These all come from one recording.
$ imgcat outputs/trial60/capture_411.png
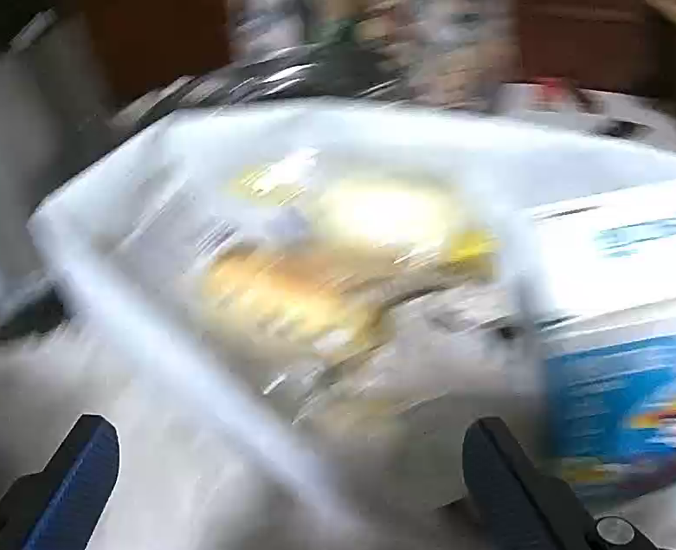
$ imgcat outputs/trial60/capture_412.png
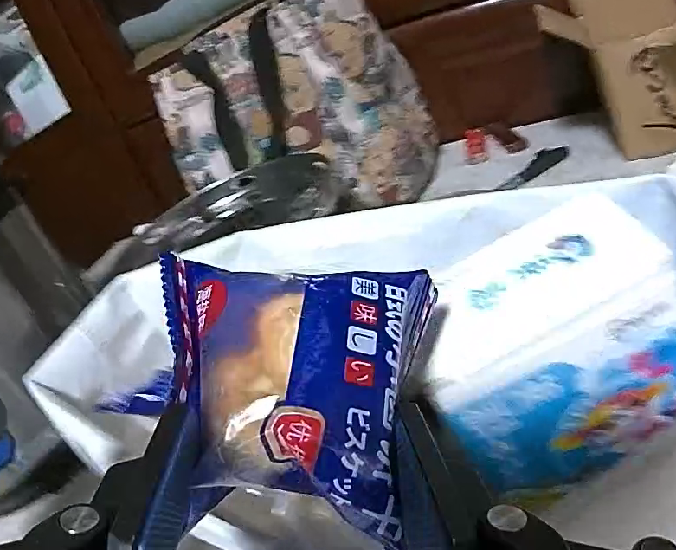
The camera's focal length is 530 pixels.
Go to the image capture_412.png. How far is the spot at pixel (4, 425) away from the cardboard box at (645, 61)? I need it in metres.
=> 0.453
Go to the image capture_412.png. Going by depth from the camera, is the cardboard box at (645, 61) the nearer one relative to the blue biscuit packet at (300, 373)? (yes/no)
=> No.
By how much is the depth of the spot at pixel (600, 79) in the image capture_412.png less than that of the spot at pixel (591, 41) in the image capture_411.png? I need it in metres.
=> 0.089
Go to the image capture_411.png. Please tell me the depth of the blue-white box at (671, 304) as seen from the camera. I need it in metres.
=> 0.116
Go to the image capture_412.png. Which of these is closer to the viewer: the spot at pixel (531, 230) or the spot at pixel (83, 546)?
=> spot at pixel (83, 546)
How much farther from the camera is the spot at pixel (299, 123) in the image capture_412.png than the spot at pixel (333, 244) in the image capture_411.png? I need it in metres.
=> 0.289
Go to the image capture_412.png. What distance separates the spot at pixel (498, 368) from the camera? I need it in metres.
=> 0.145
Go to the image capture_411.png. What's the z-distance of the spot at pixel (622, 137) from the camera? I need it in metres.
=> 0.403
